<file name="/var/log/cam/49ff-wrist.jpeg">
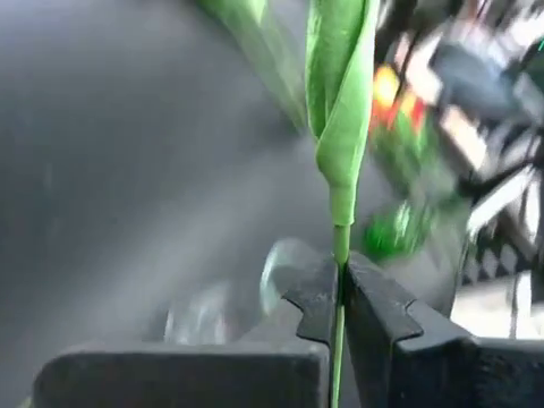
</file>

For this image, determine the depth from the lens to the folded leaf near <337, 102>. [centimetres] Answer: Approximately 8.9 centimetres.
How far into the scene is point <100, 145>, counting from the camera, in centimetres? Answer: Roughly 33.7 centimetres.
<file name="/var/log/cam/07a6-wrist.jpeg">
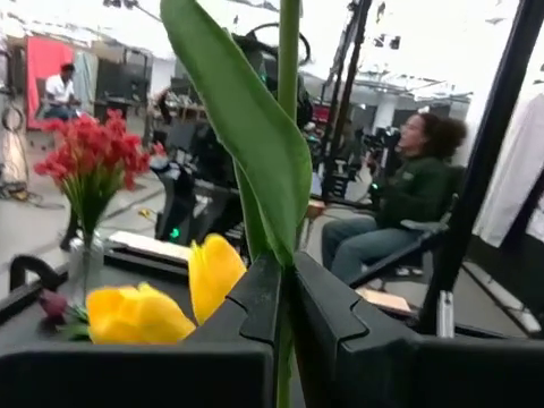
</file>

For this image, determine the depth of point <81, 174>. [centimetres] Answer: 53.4 centimetres.
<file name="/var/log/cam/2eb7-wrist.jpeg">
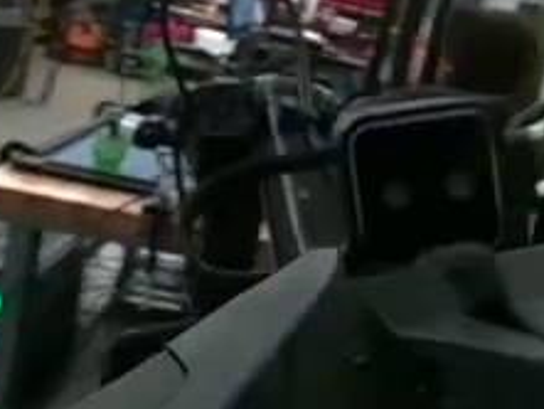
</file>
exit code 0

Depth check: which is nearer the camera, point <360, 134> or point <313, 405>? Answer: I'd say point <313, 405>.
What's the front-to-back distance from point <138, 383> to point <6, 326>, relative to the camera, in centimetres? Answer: It's 175.5 centimetres farther away.
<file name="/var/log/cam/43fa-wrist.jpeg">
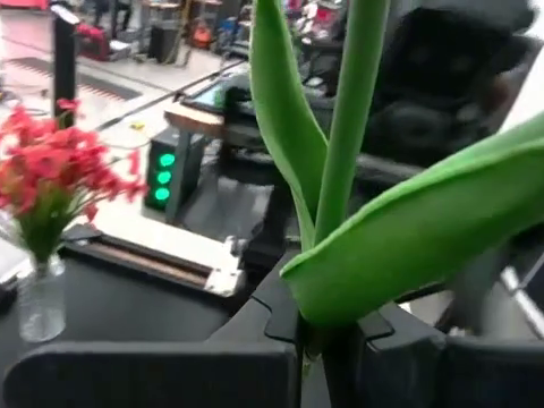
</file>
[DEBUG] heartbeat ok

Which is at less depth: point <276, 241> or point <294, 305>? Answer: Point <294, 305> is nearer the lens.
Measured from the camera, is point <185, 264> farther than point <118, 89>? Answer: Nope.
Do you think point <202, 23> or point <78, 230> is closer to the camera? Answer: Point <78, 230> is closer to the camera.
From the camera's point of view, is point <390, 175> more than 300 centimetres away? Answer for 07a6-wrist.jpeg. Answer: Nope.
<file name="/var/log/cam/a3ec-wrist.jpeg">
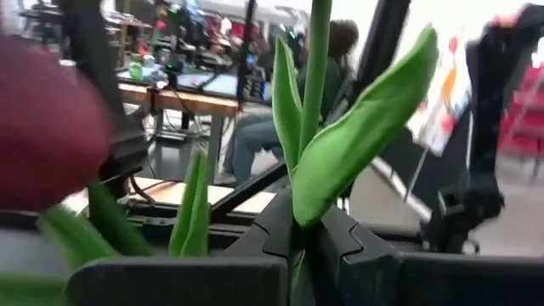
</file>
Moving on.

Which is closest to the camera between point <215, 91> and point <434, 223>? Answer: Pretty sure it's point <434, 223>.
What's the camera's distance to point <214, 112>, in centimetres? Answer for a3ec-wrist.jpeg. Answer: It's 144.0 centimetres away.
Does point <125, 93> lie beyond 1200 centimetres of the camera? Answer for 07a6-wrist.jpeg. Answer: Nope.
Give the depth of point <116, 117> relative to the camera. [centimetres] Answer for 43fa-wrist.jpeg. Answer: Point <116, 117> sits about 357.5 centimetres away.
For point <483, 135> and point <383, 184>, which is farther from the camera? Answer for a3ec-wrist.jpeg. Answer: My answer is point <383, 184>.
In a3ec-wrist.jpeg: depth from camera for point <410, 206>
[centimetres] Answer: Looks like 268.5 centimetres.
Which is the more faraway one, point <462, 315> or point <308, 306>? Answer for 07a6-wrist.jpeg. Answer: Farther: point <462, 315>
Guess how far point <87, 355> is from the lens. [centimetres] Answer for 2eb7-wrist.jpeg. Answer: Close to 232.6 centimetres.
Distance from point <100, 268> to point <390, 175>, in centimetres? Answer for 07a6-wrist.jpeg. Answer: Just about 172.1 centimetres.
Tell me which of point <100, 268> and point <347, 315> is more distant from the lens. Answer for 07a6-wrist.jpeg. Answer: Point <100, 268> sits farther back.
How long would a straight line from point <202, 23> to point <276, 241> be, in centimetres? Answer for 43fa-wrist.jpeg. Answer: roughly 568.5 centimetres
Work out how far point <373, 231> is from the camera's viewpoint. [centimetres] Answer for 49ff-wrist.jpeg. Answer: That's 47.5 centimetres.
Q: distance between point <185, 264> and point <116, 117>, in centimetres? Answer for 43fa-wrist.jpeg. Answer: It comes to 327.9 centimetres.
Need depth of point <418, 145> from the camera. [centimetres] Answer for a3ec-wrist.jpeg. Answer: 269.2 centimetres, roughly.
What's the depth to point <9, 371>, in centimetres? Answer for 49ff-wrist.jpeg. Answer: It's about 24.7 centimetres away.
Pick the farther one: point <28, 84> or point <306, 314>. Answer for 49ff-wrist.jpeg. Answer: Point <28, 84> lies farther out.
